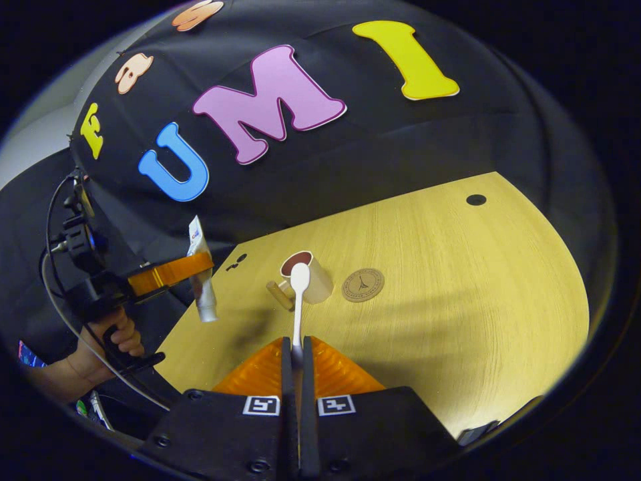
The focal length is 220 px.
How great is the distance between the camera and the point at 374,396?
0.197ft

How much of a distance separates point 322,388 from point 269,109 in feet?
2.03

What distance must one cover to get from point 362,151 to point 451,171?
27.7 cm

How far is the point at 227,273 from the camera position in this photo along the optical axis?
2.554 ft

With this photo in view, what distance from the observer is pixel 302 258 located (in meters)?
0.45

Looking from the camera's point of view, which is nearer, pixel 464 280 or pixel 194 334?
pixel 464 280

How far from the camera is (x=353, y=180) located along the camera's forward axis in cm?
61.2

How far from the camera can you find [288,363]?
9.7 centimetres

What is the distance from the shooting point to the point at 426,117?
0.41 meters

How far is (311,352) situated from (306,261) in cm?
33.7

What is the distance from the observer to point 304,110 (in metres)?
0.46

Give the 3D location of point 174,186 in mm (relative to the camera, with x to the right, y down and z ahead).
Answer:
(-561, -249, 672)

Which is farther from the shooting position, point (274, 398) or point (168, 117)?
point (168, 117)

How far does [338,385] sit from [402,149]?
598 millimetres

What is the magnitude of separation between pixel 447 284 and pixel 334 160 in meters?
0.46

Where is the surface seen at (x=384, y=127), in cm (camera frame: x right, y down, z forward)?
(17.6, -32.8, 46.5)

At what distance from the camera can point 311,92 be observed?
0.41m

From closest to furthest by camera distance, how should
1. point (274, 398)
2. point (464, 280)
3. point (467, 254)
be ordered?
point (274, 398)
point (464, 280)
point (467, 254)

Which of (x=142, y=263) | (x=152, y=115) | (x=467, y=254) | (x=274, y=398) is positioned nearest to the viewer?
(x=274, y=398)

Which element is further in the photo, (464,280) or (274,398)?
(464,280)

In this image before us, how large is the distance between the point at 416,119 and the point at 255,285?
702 millimetres

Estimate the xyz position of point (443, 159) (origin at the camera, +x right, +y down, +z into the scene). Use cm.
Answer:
(35.9, -25.8, 50.0)

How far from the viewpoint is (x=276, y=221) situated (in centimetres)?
78.7
